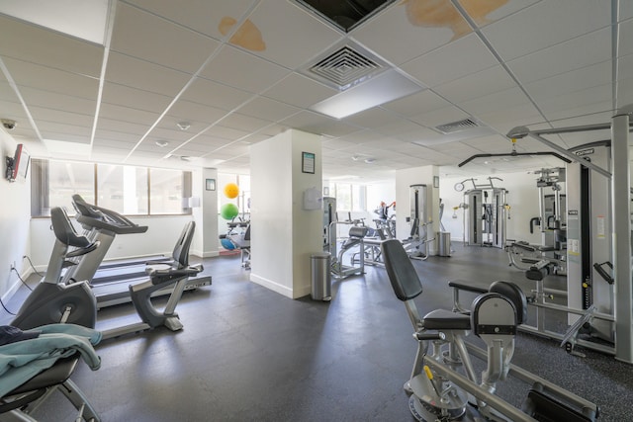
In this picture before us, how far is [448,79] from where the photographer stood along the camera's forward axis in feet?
8.18

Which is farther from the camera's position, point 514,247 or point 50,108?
point 514,247

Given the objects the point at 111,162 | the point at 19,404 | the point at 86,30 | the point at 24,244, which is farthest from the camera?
the point at 111,162

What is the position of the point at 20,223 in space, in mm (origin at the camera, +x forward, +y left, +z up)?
(4695, 5177, -225)

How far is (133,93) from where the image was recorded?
8.97 feet

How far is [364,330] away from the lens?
9.79 ft

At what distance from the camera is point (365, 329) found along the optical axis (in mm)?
3010

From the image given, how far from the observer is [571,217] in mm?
2959

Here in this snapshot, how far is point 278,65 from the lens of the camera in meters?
2.25

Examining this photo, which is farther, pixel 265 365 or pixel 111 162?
pixel 111 162

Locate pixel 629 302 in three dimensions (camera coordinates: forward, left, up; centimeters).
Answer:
(220, -256, -75)

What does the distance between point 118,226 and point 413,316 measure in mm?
2817

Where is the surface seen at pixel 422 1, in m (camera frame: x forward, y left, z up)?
(1.56, -0.62, 1.22)

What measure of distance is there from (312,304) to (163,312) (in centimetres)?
185

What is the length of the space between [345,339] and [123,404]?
74.1 inches

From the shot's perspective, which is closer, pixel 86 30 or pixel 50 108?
pixel 86 30

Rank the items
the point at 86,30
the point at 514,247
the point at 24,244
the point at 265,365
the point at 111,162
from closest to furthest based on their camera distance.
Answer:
the point at 86,30 < the point at 265,365 < the point at 514,247 < the point at 24,244 < the point at 111,162

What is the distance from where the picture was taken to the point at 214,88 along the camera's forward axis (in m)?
2.65

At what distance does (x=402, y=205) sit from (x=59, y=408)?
7.61 m

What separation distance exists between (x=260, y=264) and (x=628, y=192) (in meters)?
4.47

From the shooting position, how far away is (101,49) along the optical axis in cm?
201

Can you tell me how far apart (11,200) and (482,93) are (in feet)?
21.8

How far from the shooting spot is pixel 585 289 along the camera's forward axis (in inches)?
116
